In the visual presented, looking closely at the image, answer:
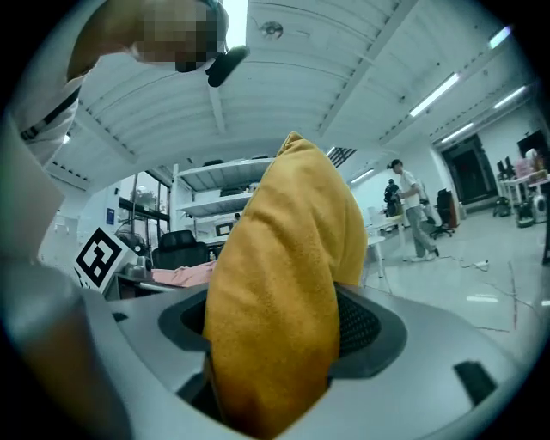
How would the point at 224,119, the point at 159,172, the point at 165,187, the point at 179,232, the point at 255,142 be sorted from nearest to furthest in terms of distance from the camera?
the point at 179,232 < the point at 224,119 < the point at 255,142 < the point at 159,172 < the point at 165,187

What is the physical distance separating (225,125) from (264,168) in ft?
3.96

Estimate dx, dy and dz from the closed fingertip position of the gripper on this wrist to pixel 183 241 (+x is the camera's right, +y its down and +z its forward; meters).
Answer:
(-0.891, 0.143, 0.972)

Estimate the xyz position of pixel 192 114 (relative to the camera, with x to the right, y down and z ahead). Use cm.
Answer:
(-131.2, -164.9, 147.0)

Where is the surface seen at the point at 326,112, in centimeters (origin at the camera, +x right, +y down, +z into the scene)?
(92.6, -206.3, 195.6)

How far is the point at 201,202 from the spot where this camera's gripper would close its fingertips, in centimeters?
150.5

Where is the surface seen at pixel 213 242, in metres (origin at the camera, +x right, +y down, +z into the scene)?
(-0.666, 0.231, 1.266)

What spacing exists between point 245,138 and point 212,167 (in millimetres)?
1089

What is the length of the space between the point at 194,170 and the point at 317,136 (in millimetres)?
2420

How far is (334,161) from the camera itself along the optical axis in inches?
204.01

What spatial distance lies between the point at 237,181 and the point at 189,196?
7.02 meters

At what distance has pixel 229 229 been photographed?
150.6cm

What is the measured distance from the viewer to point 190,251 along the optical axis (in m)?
1.08

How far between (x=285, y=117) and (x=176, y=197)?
221.6 cm

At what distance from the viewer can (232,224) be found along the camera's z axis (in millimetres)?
1517

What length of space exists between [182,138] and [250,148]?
1.32 meters

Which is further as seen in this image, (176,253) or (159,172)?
(159,172)

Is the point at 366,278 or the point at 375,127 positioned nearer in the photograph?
the point at 366,278

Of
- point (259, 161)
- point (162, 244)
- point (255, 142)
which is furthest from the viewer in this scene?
point (255, 142)

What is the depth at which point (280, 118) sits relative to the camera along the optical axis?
2011 millimetres

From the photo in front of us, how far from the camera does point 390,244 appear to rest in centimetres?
249.3

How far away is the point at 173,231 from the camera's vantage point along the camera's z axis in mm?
1176

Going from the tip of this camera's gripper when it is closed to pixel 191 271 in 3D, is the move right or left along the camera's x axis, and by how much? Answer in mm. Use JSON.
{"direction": "left", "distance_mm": 423}

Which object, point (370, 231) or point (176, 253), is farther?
point (370, 231)

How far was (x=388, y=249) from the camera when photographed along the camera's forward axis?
247.2 cm

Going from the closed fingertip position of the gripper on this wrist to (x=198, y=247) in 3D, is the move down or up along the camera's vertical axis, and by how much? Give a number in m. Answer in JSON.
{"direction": "down", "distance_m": 0.203}

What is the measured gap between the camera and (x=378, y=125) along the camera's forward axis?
2241mm
